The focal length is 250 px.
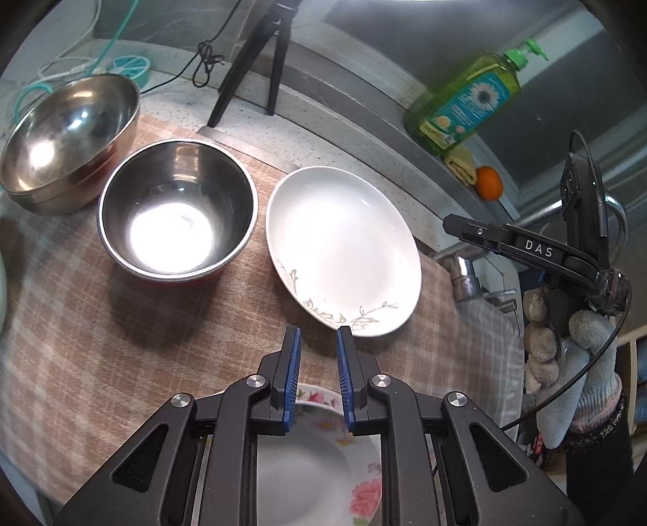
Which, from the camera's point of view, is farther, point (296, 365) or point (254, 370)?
point (254, 370)

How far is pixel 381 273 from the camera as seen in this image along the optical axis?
27.0 centimetres

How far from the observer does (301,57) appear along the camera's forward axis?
29.2cm

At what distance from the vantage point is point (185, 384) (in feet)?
0.50

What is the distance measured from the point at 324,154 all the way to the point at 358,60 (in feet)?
0.68

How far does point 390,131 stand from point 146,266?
372mm

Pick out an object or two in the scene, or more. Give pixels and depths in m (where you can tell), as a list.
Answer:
- red steel bowl [178,211]: 0.176 m
- larger steel bowl [69,138]
- white plate [344,251]: 0.259 m
- checked cloth [101,324]
- floral plate [316,478]: 0.163 m

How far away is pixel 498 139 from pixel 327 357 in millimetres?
606

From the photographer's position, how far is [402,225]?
0.28m

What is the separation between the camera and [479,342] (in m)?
0.34

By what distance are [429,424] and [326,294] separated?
17.4cm

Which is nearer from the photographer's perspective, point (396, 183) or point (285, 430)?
point (285, 430)

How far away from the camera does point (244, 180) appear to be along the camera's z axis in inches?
6.56

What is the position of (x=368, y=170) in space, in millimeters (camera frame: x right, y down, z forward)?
(85, -166, 391)

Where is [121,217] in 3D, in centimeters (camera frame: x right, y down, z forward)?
(-14.0, -3.6, 13.3)

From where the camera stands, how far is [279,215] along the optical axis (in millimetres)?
214

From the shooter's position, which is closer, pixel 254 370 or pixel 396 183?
pixel 254 370

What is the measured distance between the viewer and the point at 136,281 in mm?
154
